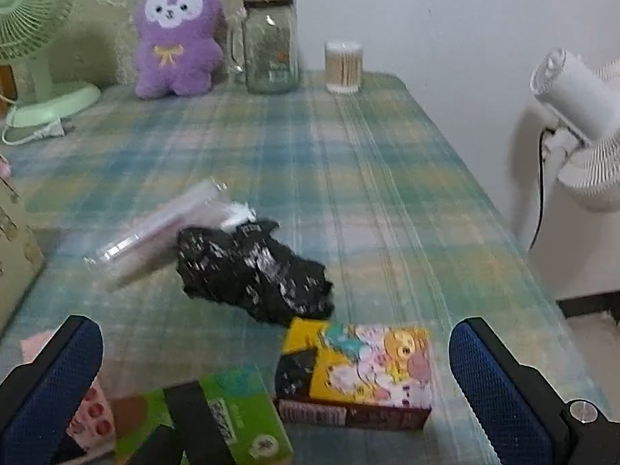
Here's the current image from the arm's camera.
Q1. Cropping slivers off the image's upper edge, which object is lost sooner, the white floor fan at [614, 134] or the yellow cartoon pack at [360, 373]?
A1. The white floor fan.

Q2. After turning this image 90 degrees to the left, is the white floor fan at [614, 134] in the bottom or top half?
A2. Top.

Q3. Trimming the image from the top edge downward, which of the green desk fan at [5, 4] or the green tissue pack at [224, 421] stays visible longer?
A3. The green tissue pack.

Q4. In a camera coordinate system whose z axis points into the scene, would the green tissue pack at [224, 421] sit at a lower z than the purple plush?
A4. Yes.

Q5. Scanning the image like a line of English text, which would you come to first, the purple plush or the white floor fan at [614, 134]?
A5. The purple plush.

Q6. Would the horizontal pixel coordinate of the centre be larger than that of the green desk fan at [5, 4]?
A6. Yes.

